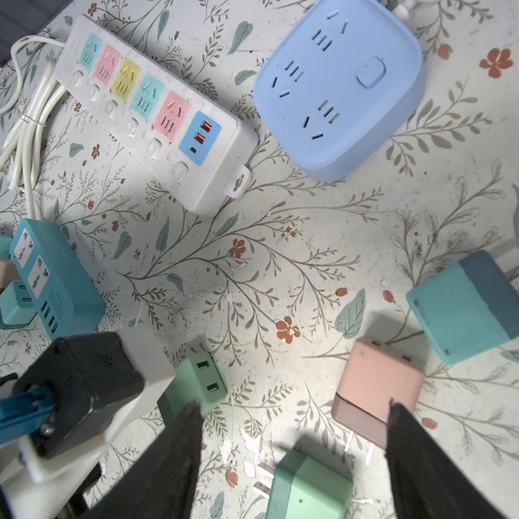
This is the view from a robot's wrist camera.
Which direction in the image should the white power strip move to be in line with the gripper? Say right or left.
right

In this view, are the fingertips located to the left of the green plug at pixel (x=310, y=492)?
yes

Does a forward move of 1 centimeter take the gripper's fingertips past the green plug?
no

